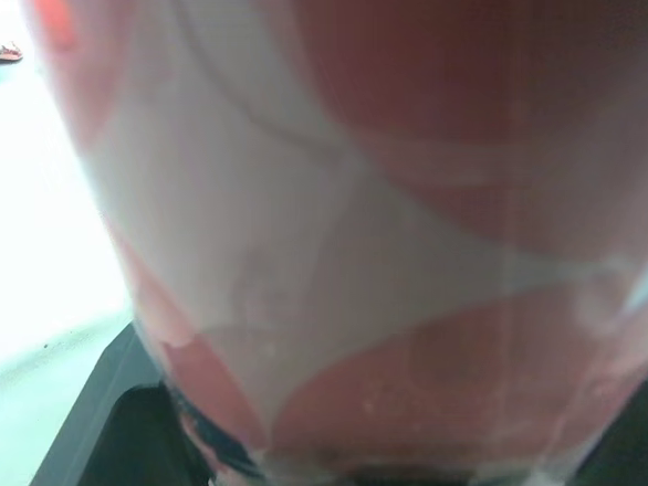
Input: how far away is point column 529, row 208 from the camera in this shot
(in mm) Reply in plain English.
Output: Seen from the camera, point column 529, row 208 lies at a depth of 47 mm.
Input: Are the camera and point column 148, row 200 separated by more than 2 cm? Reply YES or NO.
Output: YES
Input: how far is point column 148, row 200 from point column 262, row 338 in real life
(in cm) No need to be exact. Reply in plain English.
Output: Measured in 3D, the distance from point column 262, row 338 to point column 148, row 200 is 2 cm.
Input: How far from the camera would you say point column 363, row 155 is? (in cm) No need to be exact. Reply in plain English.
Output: Point column 363, row 155 lies at roughly 5 cm from the camera.
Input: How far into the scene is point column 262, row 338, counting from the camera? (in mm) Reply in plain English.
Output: The estimated depth of point column 262, row 338 from the camera is 56 mm.
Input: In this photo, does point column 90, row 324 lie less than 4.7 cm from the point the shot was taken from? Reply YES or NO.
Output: NO
